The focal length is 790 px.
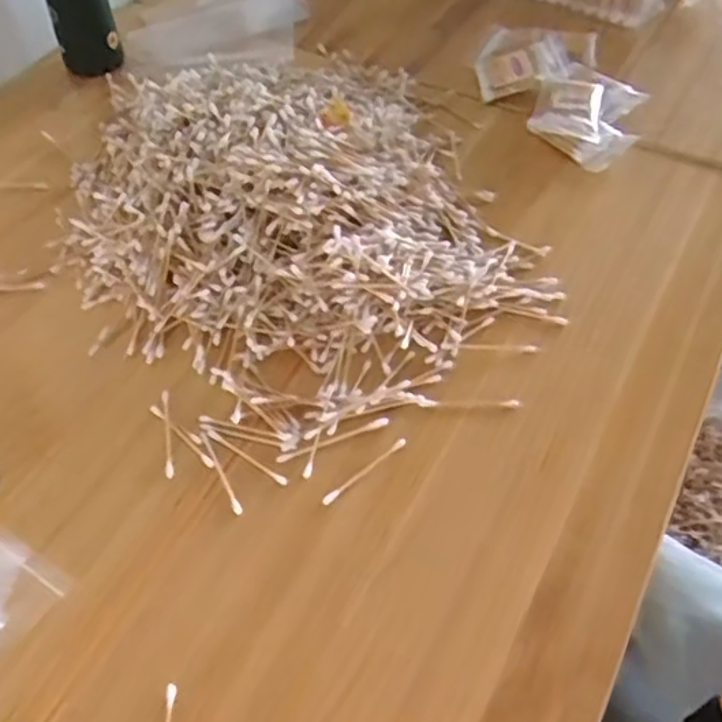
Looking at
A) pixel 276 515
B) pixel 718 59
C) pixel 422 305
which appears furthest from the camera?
pixel 718 59

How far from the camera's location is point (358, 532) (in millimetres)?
534

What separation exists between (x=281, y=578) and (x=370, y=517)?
0.071 m

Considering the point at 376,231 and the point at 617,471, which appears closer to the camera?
the point at 617,471

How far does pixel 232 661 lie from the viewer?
482mm

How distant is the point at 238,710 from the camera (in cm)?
46.8

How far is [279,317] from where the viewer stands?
2.140ft

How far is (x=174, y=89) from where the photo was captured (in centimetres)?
77.6

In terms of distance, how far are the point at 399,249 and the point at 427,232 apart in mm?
59

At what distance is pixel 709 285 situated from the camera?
0.683m

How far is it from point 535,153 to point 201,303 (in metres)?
0.383

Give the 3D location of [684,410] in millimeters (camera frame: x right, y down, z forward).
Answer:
(251, 38, 606)

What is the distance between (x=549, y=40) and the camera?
0.864 m

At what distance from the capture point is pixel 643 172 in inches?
30.24

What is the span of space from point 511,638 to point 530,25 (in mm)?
759

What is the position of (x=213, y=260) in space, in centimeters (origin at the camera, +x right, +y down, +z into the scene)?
(-12.4, -8.5, 66.0)

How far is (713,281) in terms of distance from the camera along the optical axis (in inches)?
27.08

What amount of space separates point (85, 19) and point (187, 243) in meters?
0.342

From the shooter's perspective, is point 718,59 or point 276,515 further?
point 718,59

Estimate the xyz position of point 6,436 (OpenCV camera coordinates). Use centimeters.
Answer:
(-26.7, 5.6, 60.0)

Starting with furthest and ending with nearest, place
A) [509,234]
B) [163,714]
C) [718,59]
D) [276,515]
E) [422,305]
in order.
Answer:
[718,59] > [509,234] > [422,305] > [276,515] > [163,714]

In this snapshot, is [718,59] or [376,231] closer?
[376,231]

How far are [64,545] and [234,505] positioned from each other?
4.46 inches
